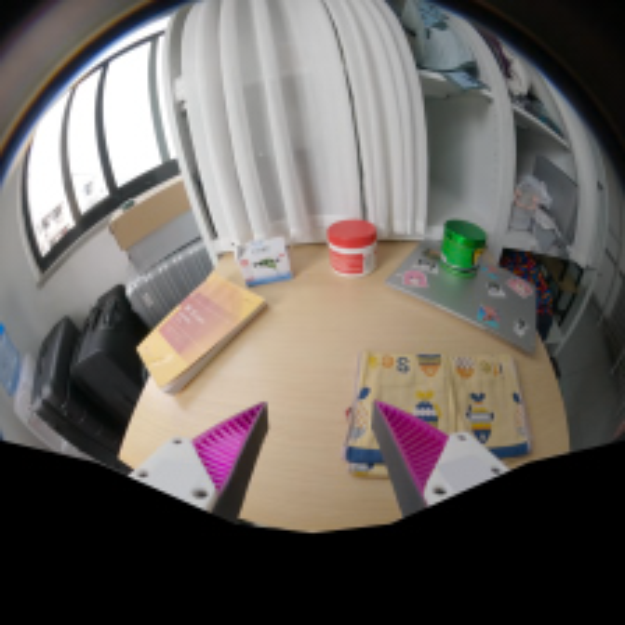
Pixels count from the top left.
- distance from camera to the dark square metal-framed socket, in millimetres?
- I'd need a view that shows the dark square metal-framed socket, and this one doesn't.
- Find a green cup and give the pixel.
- <461, 246>
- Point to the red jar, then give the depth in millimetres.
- <352, 246>, 431 millimeters
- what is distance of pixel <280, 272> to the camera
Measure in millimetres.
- 492 millimeters
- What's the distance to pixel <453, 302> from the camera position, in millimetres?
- 371 millimeters
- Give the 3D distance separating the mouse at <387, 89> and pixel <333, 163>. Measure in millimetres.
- No mouse in view, so I can't say.
